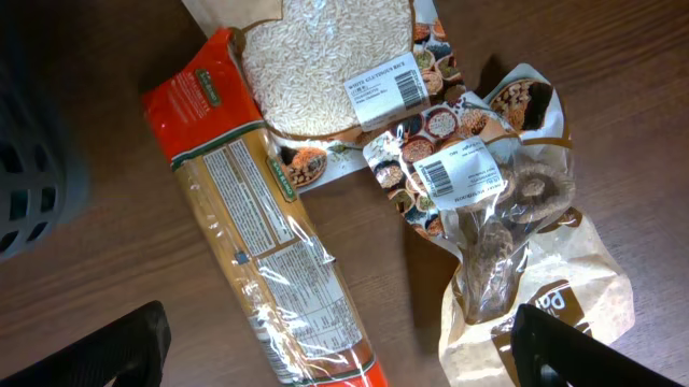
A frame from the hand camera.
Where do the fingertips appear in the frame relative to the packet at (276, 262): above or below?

below

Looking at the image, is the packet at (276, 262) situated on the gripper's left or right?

left

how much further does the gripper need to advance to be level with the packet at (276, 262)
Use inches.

4.8

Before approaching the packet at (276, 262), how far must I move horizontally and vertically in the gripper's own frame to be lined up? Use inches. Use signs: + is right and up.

(-1.8, -2.8)

